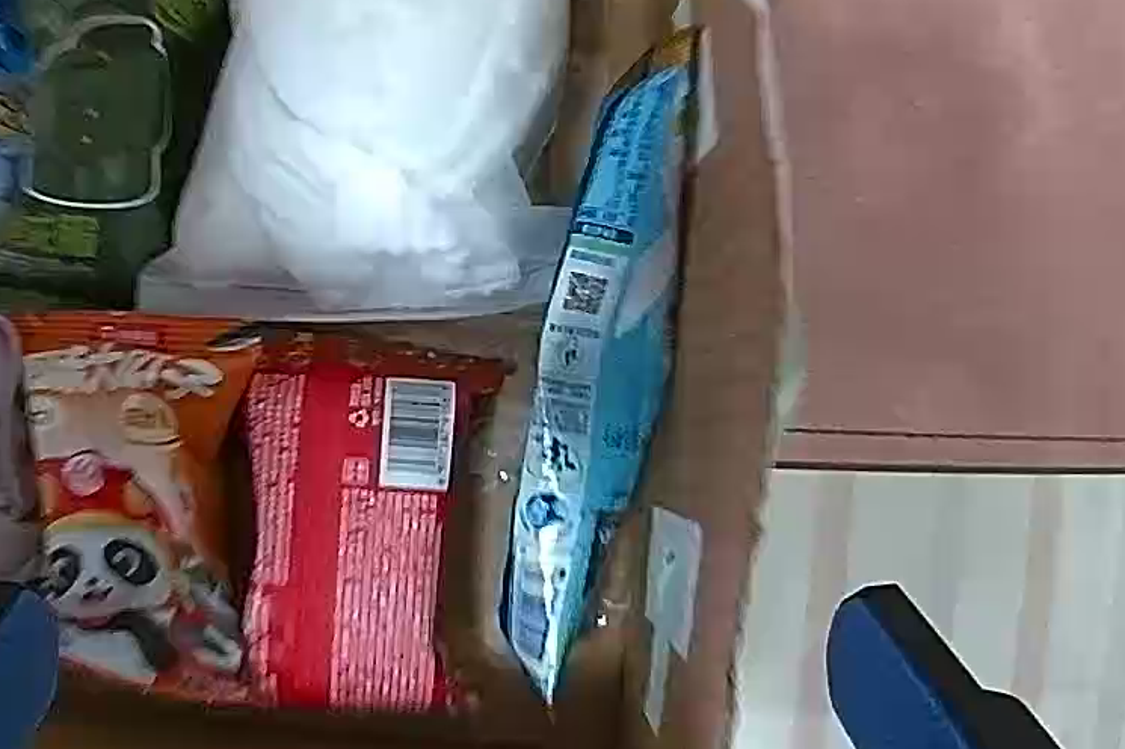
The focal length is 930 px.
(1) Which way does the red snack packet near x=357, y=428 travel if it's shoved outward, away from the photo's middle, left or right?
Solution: Left
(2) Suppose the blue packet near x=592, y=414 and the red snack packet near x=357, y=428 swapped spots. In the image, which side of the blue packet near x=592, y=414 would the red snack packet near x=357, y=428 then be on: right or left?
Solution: Right
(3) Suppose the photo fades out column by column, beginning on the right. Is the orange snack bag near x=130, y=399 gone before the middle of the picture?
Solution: No
